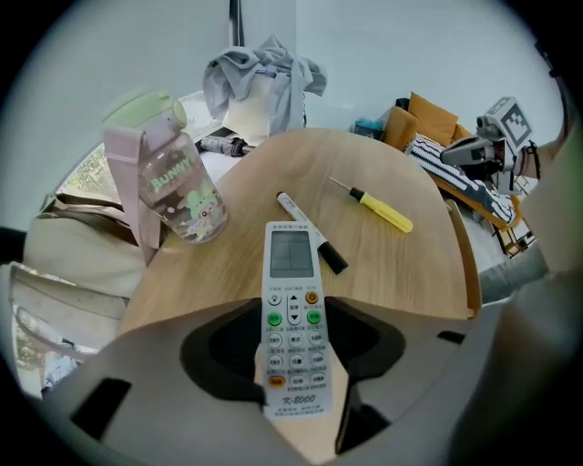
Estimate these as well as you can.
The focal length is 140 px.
**What's the distance to point column 275, row 288 from the camera position?**
I'd say 9.4 cm.

**Could you tell me how far apart the white remote at column 294, row 309 and point column 272, row 170 really are?**
25.3 cm

**From point column 327, row 329, how far is point column 181, row 146?**
18.6 cm

**What's the spatial distance between point column 302, row 117 and point column 191, row 131?**
The distance is about 52.2 cm.

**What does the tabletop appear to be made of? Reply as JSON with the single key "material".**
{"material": "wood"}

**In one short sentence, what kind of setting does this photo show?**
It shows an indoor room with pale walls, chairs and a table.

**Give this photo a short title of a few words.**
Gripper Reaching for a Remote

